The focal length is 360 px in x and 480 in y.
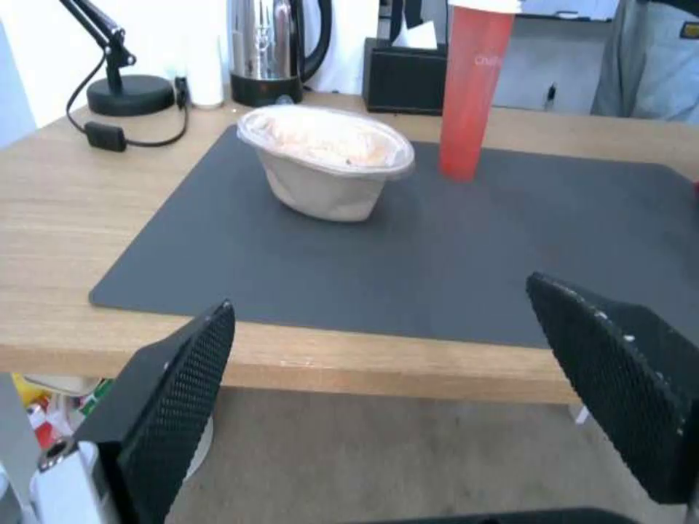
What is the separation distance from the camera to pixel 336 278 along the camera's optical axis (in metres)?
0.338

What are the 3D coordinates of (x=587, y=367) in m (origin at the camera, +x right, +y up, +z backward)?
(0.064, -0.020, -0.093)

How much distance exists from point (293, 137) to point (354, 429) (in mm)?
771

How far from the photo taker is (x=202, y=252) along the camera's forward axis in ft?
1.156

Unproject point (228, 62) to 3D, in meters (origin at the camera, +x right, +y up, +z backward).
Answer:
(-0.239, 0.309, -0.709)

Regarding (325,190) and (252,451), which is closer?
(325,190)

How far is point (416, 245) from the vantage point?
0.389 m

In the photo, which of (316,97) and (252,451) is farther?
(252,451)

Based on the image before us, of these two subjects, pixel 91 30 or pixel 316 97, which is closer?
pixel 91 30

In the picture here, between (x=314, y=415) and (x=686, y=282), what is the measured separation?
89.2cm

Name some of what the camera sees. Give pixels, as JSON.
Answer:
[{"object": "bowl", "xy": [328, 156]}]

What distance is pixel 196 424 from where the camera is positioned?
93 mm

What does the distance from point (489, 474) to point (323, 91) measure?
0.917 m

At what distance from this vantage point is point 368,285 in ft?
1.097

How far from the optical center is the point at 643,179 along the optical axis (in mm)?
576

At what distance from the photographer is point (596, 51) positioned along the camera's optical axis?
8.267 feet

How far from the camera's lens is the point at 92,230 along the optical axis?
37.2 centimetres

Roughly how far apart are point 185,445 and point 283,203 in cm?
36.2
